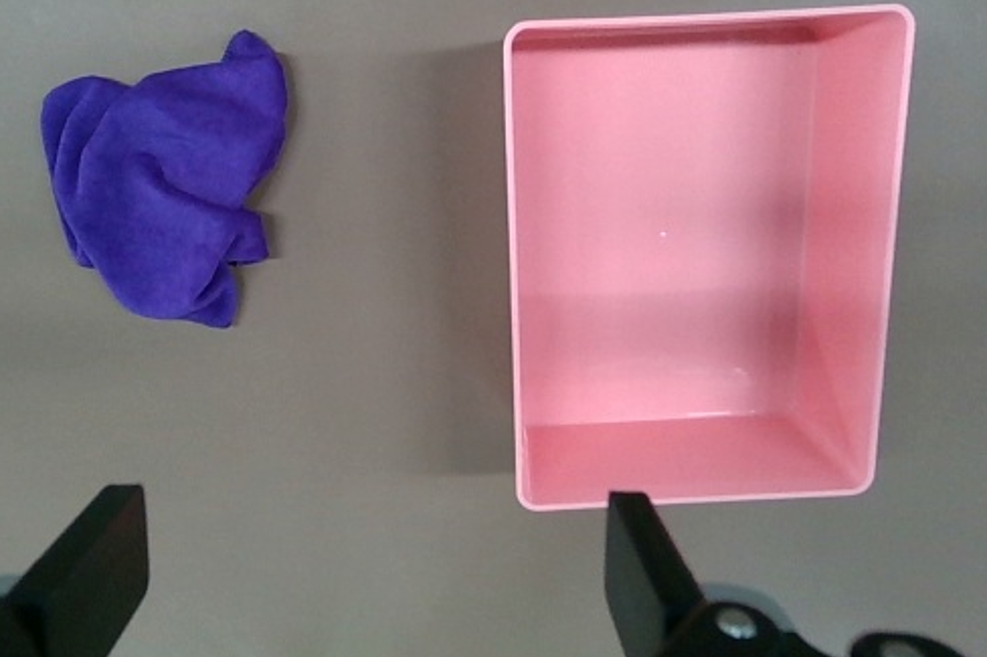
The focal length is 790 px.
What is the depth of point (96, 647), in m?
0.127
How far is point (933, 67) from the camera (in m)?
0.551
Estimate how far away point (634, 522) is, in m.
0.133
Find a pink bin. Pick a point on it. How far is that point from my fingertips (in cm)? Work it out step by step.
Where the fingertips would meet: at (384, 506), depth ≈ 16.4 cm
Pink bin: at (702, 162), depth ≈ 56.5 cm
Ahead = object depth − fingertip depth = 56.5 − 16.4 = 40.1 cm
Right of the fingertips ≈ 20.4 cm
Down from the fingertips ≈ -10.2 cm
Total distance = √(ahead² + right² + down²) = √(40.1² + 20.4² + (-10.2)²) = 46.1 cm
